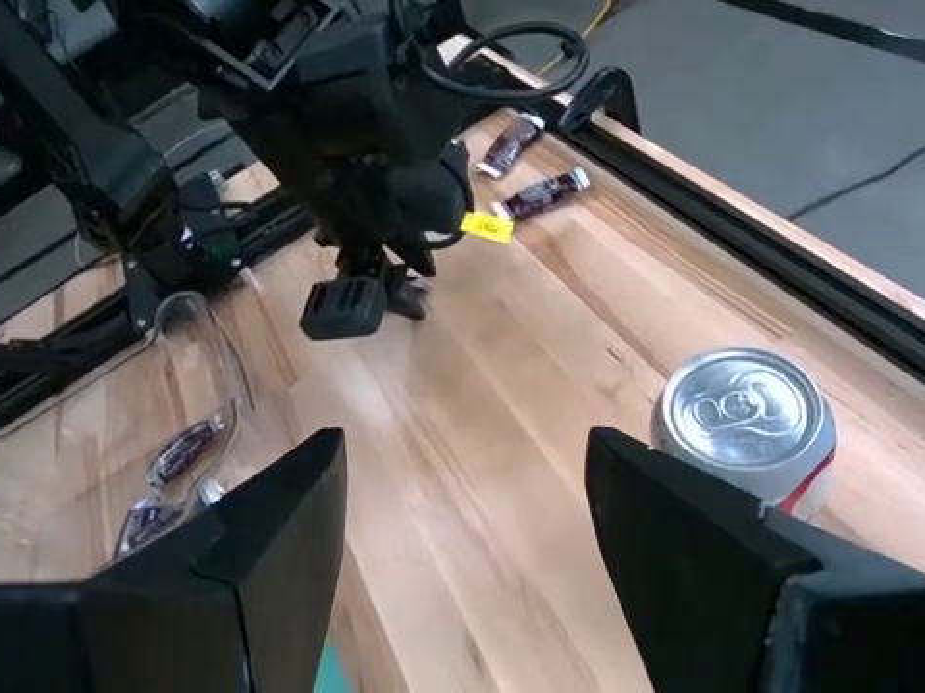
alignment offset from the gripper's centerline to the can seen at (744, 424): right by 10.9 cm and down by 5.2 cm
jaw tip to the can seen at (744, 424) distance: 16.2 cm
